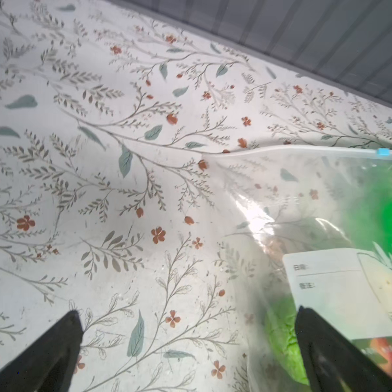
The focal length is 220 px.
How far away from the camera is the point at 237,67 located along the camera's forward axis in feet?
1.23

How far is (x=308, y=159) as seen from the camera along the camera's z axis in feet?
1.15

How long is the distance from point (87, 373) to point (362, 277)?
26.4 cm

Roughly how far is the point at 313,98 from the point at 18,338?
511 millimetres

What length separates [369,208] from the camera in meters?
0.35

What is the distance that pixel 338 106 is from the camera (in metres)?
0.42

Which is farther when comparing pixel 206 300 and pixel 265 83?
pixel 265 83

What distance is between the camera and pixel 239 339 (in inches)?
9.02

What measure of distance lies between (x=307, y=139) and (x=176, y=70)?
0.23 m

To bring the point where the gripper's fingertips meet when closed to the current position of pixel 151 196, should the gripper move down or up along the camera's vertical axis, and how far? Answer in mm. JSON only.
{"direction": "up", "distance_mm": 50}

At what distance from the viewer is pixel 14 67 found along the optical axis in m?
0.26

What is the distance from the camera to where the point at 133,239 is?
231 mm

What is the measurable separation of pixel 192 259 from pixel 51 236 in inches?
5.62

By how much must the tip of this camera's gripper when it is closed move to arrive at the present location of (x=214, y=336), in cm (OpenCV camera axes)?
(2.2, 8.2, 12.9)

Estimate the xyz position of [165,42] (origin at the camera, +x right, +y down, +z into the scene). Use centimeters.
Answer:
(-5.0, -22.8, 34.6)

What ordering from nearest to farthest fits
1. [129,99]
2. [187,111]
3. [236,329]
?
[236,329] < [129,99] < [187,111]

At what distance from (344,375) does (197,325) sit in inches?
6.85

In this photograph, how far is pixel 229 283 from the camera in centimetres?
24.6

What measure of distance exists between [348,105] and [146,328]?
0.50 metres

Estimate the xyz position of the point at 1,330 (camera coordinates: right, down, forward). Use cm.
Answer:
(-16.0, 10.3, 17.5)

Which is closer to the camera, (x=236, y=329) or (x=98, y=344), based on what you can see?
(x=98, y=344)

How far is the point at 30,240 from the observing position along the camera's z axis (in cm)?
20.3

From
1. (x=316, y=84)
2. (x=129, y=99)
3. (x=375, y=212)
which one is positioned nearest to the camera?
(x=129, y=99)

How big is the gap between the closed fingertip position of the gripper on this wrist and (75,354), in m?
0.05

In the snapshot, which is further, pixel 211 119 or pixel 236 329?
pixel 211 119

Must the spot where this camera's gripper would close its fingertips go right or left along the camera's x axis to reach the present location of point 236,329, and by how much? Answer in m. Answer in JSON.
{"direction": "right", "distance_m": 0.046}

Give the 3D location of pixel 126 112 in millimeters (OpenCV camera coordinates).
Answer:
(-90, -101, 282)
